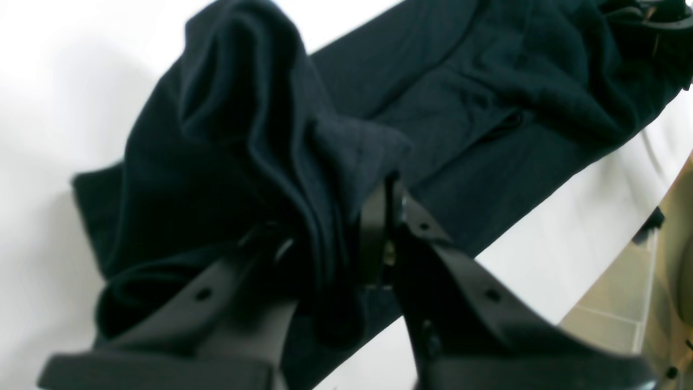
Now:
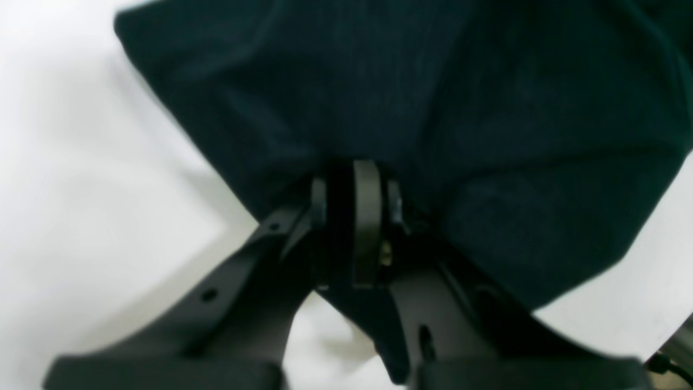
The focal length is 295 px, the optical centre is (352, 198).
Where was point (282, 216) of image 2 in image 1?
on the gripper
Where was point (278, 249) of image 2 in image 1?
on the gripper
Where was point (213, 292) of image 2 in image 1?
on the gripper
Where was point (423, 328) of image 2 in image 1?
on the gripper
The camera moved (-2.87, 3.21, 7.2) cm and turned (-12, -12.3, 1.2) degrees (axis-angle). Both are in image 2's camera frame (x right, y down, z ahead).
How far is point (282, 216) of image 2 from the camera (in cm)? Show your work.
In image 1: it moves with the camera, so can't triangulate
Depth ≈ 8.7 cm
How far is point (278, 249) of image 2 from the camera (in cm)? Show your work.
In image 1: it moves with the camera, so can't triangulate
Depth ≈ 7.5 cm
